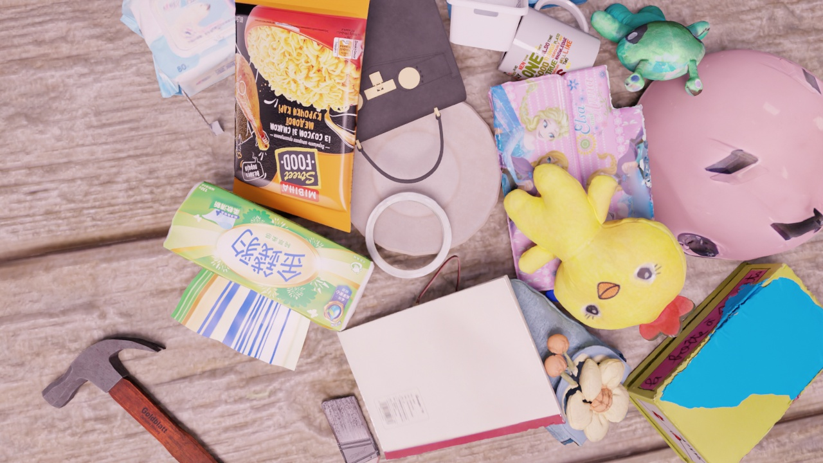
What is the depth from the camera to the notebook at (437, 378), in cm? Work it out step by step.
Edge pixels: (366, 410), (538, 350)
Physical span across the view ≈ 18.6 cm
Span in pixels = √((538 - 366)² + (410 - 350)²) = 182 px
Focal length ≈ 590 px
Depth = focal length · physical span / span in pixels = 590 · 18.6 / 182 = 60.3 cm
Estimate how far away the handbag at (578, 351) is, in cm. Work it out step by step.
Edge pixels: (524, 282), (565, 444)
Physical span across the view ≈ 17.5 cm
Span in pixels = √((565 - 524)² + (444 - 282)²) = 167 px
Depth = focal length · physical span / span in pixels = 590 · 17.5 / 167 = 61.8 cm
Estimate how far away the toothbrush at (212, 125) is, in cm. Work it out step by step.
Edge pixels: (184, 90), (219, 134)
Physical span across the view ≈ 5.4 cm
Span in pixels = √((219 - 184)² + (134 - 90)²) = 56 px
Depth = focal length · physical span / span in pixels = 590 · 5.4 / 56 = 56.9 cm
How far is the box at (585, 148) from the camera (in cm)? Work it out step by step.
Edge pixels: (522, 80), (552, 288)
Physical span across the view ≈ 22.7 cm
Span in pixels = √((552 - 522)² + (288 - 80)²) = 210 px
Depth = focal length · physical span / span in pixels = 590 · 22.7 / 210 = 63.8 cm
